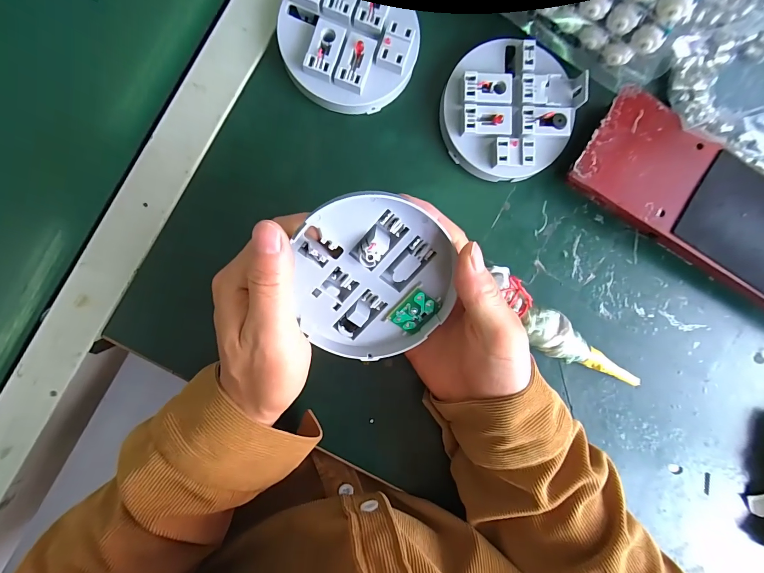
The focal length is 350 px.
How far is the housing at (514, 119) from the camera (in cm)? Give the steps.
Edges: (440, 99), (588, 98)
Actual size ≈ 11.5 cm
Size in the image = √((588 - 440)² + (99 - 98)²) = 148 px
Depth = focal length · actual size / size in the image = 350 · 11.5 / 148 = 27.2 cm
